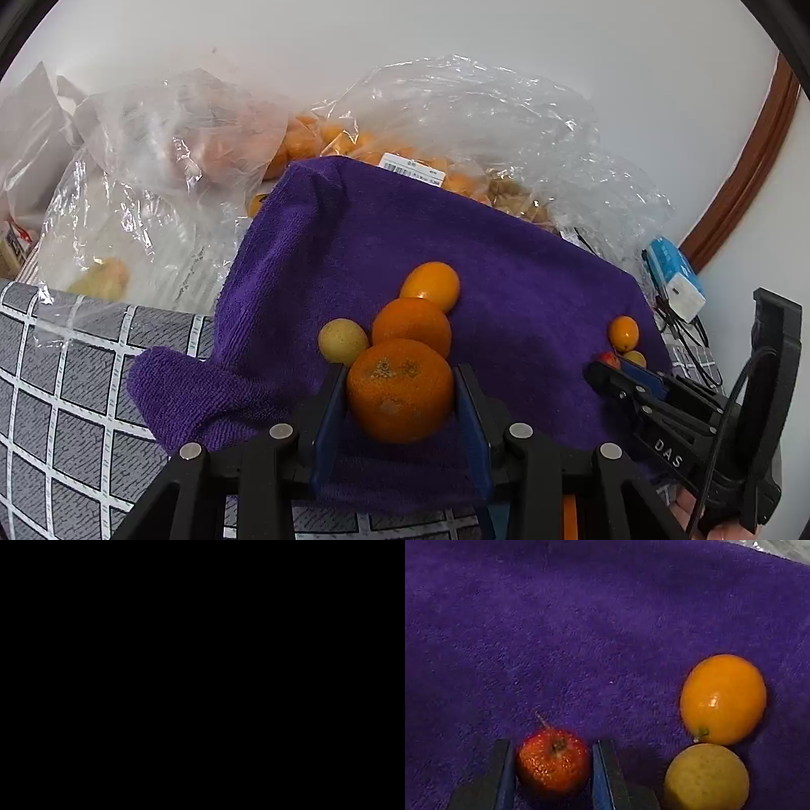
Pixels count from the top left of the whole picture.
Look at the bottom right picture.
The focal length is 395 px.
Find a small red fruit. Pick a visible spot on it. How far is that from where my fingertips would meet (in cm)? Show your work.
Where the fingertips would meet: at (555, 761), depth ≈ 12.9 cm
Small red fruit: at (552, 764), depth ≈ 10.9 cm
Forward = object depth − fingertip depth = 10.9 − 12.9 = -2.0 cm
Right of the fingertips ≈ -0.1 cm
Down from the fingertips ≈ -0.5 cm
Total distance = √(forward² + right² + down²) = √((-2.0)² + (-0.1)² + (-0.5)²) = 2.1 cm
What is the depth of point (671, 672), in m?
0.158
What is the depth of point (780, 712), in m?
0.131
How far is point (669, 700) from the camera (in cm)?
14.9
